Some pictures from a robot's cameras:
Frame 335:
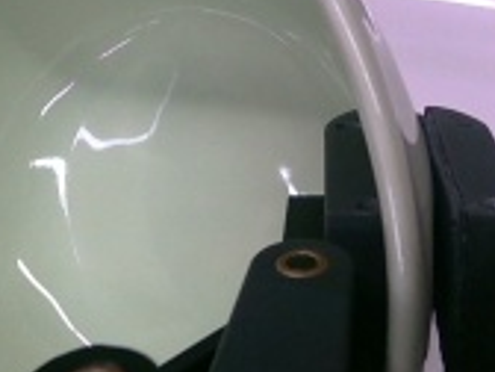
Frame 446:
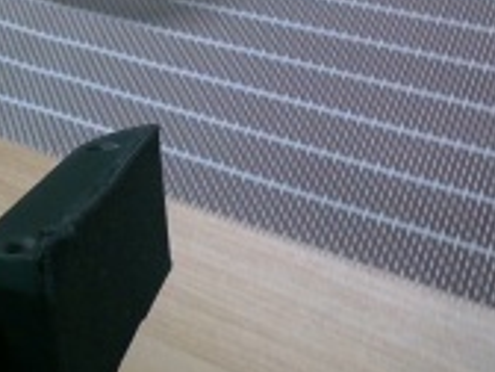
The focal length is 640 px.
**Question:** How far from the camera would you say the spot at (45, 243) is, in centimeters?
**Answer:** 7.1 centimetres

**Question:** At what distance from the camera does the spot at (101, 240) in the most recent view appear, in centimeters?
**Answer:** 8.1 centimetres

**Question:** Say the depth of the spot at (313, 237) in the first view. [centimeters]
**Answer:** 8.6 centimetres

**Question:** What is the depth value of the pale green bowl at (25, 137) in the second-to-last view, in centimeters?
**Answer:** 18.4 centimetres

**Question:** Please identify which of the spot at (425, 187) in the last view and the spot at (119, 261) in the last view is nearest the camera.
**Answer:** the spot at (119, 261) in the last view

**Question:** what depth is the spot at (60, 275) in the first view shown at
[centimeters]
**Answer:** 18.4 centimetres

